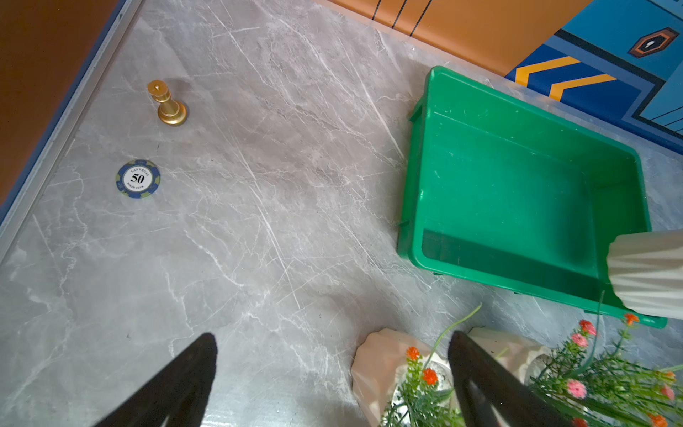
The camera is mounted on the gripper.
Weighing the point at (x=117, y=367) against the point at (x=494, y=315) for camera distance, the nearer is the point at (x=117, y=367).
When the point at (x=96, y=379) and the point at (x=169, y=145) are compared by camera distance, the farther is the point at (x=169, y=145).
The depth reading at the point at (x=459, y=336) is 9.2cm.
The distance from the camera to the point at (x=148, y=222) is 25.2cm.
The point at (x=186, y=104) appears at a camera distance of 28.9cm.
